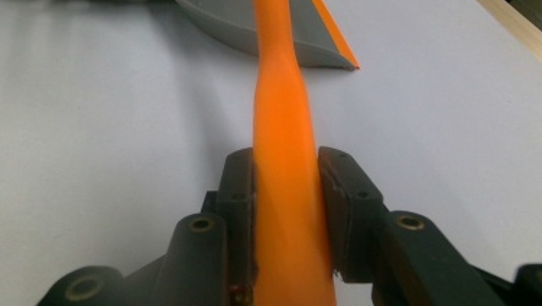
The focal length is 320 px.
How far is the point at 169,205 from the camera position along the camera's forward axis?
0.512 feet

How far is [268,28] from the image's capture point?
0.110m

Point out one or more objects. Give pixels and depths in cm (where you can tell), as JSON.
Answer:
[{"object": "dustpan", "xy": [242, 26]}, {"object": "brush handle", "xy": [284, 127], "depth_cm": 9.5}]

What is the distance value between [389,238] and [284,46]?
0.073 meters

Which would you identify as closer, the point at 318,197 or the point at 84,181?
the point at 318,197

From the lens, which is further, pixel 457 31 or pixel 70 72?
pixel 457 31

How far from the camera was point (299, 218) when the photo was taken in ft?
0.273

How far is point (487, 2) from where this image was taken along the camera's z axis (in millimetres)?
416

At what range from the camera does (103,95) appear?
0.624ft

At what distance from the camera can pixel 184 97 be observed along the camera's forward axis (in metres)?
0.201

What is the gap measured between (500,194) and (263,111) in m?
0.182

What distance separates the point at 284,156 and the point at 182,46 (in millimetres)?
174

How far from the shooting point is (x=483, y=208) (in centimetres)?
19.1

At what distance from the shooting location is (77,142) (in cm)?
16.8

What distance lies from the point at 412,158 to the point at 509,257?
73 mm

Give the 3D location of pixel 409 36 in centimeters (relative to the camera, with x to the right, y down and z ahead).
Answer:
(12.8, -10.8, 29.6)

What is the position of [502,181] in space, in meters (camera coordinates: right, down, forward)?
(0.149, 0.018, 0.208)

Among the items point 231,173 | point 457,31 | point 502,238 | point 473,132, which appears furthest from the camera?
point 457,31
